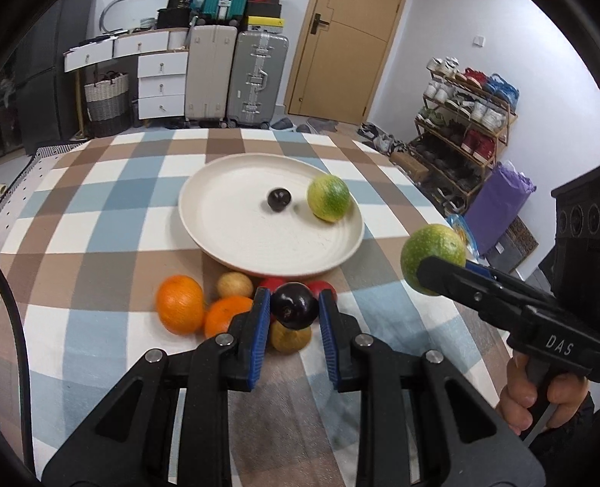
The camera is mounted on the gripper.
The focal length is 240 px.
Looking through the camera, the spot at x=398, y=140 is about 1.976 metres away.
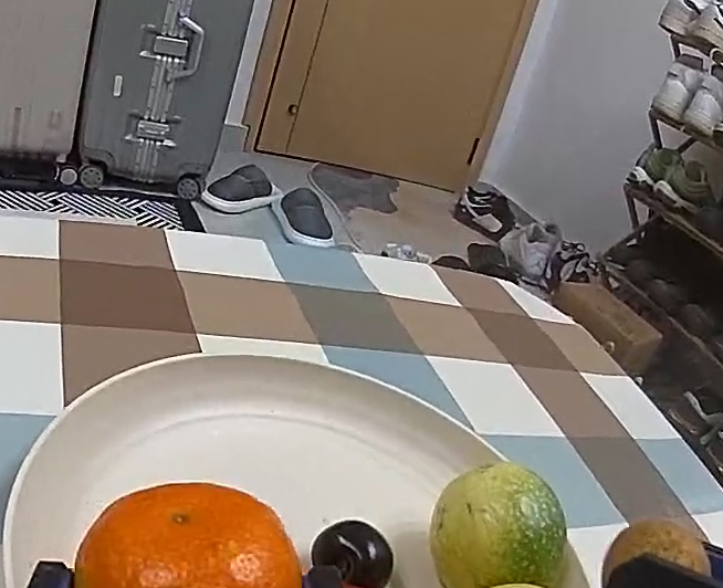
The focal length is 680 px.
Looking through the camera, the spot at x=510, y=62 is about 2.811 metres away.
